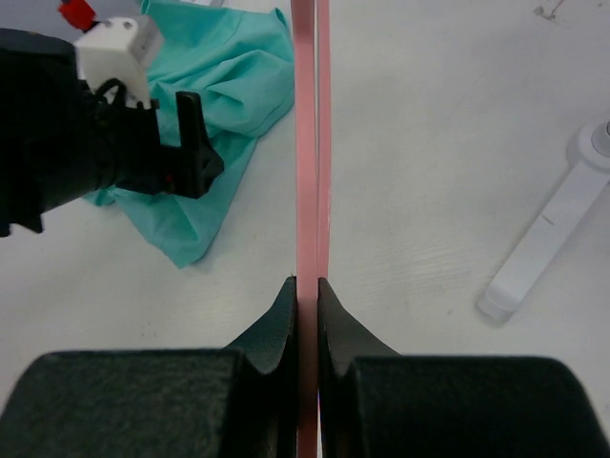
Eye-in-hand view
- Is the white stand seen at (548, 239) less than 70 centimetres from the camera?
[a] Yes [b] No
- a
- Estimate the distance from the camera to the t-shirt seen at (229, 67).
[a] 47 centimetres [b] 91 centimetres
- a
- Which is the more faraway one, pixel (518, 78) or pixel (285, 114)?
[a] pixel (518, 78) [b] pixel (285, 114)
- b
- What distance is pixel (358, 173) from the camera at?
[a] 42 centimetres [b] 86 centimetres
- a
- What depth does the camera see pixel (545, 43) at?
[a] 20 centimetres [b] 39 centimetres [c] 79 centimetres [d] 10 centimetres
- b
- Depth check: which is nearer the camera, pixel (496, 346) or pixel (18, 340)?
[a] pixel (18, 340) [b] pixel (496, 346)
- b
